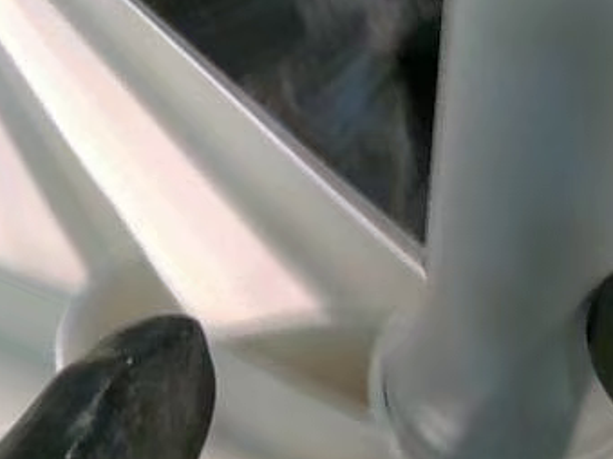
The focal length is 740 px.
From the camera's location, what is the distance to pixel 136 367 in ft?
0.259

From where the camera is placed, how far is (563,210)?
0.308ft

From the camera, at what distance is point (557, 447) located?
11.1 cm

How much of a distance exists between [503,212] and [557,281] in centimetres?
1.2

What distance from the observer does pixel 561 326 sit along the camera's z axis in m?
0.100

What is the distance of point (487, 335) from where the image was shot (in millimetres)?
103

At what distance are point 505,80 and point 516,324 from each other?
0.034 m

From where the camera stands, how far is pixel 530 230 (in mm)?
96

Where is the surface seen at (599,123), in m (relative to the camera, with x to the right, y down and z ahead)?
(0.035, -0.013, 0.087)

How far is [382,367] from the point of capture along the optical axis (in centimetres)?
12.5

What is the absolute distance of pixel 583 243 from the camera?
0.315ft

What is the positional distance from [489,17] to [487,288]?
1.45 inches

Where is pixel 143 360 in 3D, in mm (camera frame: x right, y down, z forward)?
(-18, 14, 81)

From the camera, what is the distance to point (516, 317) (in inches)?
4.00

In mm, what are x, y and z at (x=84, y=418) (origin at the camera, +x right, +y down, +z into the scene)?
(-20, 17, 69)
